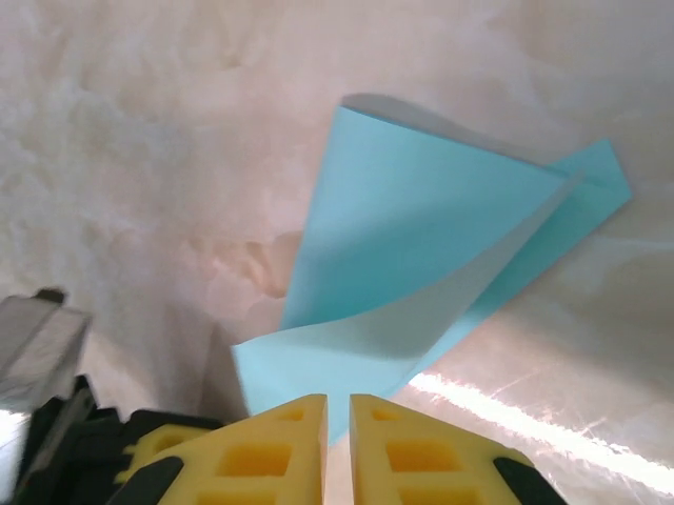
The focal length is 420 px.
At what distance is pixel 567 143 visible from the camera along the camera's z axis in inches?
3.71

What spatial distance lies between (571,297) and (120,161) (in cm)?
20.1

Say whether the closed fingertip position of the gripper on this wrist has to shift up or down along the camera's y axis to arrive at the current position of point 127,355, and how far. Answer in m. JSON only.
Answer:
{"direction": "down", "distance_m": 0.021}

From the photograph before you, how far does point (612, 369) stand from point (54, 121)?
285 mm

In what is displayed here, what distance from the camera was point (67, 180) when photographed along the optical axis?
23.7 centimetres

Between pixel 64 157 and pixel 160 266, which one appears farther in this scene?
pixel 64 157

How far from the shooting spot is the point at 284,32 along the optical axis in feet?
0.436

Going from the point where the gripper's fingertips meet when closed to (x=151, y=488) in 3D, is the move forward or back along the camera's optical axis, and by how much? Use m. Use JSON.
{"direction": "back", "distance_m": 0.037}

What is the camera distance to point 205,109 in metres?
0.160

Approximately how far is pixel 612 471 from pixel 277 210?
123mm

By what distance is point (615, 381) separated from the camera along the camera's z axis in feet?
0.318

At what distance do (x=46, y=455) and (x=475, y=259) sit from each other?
156 mm

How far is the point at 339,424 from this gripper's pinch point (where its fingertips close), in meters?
0.060

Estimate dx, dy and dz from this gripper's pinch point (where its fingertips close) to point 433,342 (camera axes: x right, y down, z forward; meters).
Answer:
(0.027, -0.011, 0.026)

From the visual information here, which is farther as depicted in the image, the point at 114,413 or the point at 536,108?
the point at 114,413

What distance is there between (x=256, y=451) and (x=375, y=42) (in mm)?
107

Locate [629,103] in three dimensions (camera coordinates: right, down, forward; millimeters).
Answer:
(62, -32, 87)

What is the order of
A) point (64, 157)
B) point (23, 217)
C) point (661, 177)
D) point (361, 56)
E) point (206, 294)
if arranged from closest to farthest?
point (661, 177), point (361, 56), point (206, 294), point (64, 157), point (23, 217)

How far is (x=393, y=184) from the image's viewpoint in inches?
4.75

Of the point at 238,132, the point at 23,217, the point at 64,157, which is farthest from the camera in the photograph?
the point at 23,217

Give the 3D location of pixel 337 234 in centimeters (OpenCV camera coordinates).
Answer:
(0.0, -0.7, 13.5)

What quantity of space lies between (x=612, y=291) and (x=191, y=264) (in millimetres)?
157

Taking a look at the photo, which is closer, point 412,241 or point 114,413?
point 412,241

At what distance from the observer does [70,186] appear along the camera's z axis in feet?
0.780

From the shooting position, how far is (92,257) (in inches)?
9.36

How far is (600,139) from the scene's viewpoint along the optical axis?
0.090 metres

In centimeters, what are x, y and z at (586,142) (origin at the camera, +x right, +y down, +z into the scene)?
(5.6, -2.6, 9.2)
